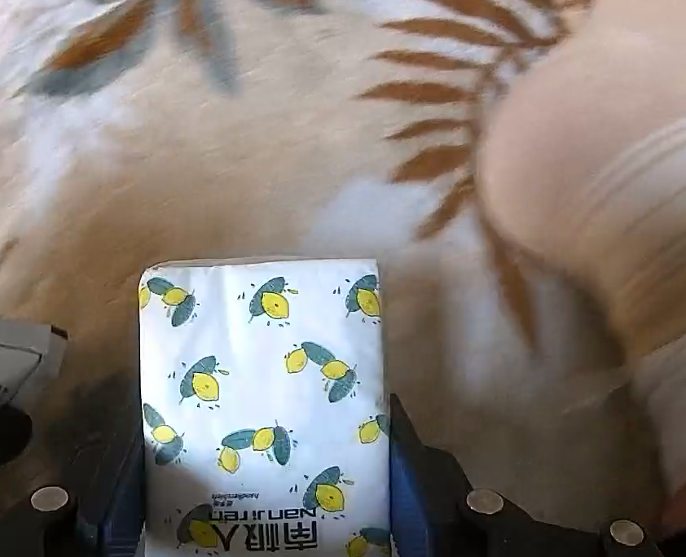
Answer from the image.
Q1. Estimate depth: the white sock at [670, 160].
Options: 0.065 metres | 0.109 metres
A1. 0.109 metres

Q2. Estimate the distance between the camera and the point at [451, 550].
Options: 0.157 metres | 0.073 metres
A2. 0.073 metres

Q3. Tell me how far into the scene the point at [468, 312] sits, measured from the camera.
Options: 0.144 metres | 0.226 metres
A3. 0.144 metres

